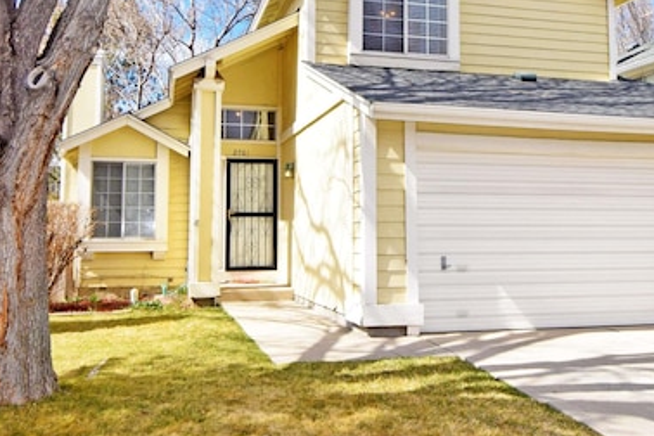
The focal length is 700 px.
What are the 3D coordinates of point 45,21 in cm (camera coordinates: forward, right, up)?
(503, -194, 138)

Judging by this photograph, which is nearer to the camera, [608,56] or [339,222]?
[339,222]

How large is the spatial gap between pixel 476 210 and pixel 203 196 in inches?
167

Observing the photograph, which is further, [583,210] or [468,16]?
[468,16]

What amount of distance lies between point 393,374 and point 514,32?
6758 mm

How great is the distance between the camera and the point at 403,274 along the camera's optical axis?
758cm

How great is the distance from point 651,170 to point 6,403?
7.20 meters

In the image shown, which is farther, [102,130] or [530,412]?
[102,130]

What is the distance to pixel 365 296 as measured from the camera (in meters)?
7.45

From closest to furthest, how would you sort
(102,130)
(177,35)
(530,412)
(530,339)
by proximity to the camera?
(530,412) → (530,339) → (102,130) → (177,35)

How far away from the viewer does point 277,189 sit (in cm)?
1220

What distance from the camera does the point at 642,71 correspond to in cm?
1726

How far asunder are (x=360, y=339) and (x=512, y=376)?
2.07 m

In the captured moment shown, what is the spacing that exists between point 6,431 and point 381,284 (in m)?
3.97

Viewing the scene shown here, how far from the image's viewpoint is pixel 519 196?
8085mm

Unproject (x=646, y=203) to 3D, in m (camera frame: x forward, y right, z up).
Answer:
(8.28, 3.97, 0.17)

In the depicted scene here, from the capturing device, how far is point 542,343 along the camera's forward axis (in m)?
7.19

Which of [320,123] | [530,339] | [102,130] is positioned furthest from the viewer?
[102,130]

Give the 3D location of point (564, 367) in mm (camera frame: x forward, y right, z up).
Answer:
(6038, 2092, -1315)

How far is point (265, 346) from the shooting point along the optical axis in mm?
7219

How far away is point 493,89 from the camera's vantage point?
29.3 feet

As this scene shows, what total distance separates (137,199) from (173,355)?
20.3 ft

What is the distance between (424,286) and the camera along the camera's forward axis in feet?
25.7
